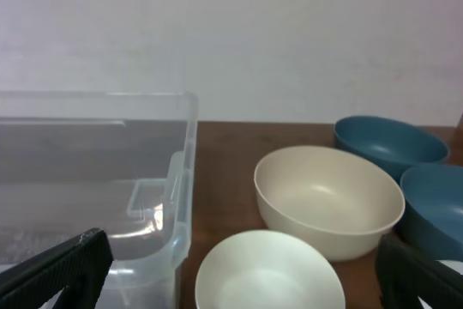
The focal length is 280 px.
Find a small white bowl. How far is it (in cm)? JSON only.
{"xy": [264, 271], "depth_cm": 27.3}
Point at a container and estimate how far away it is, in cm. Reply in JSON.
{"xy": [80, 157], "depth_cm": 37.8}
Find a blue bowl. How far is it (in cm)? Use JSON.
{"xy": [393, 144], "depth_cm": 49.9}
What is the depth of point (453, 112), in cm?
63.0
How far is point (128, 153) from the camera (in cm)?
38.4
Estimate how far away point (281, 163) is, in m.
0.38
